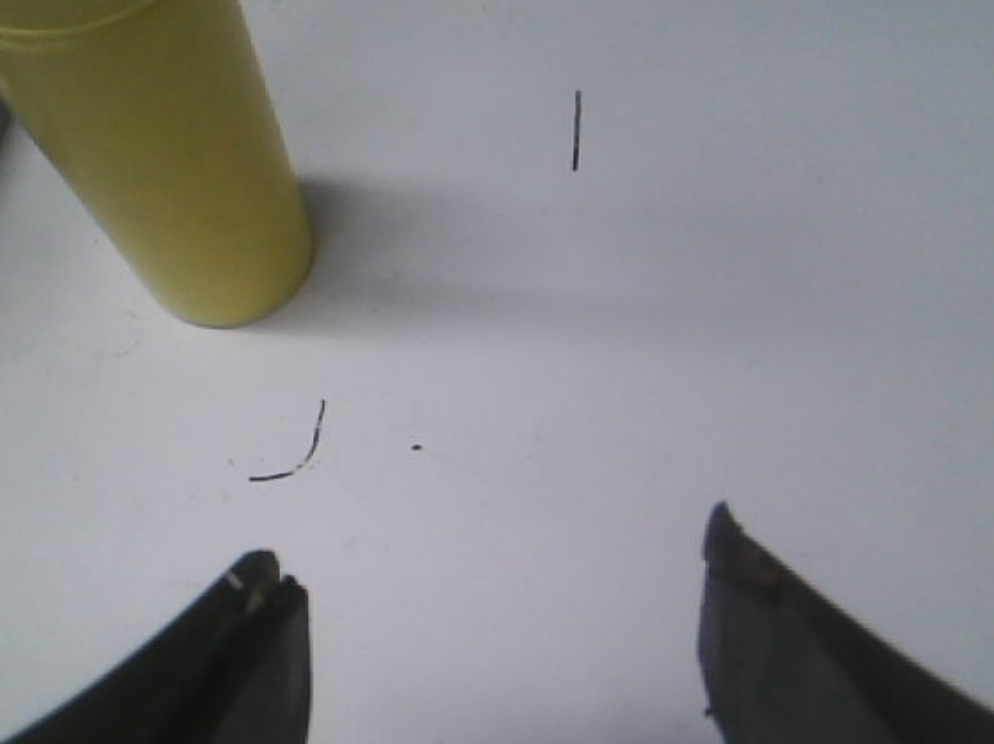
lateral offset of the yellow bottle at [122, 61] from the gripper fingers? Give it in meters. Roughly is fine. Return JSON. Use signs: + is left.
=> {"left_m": 0.08}
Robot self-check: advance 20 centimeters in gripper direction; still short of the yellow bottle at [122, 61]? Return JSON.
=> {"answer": false}
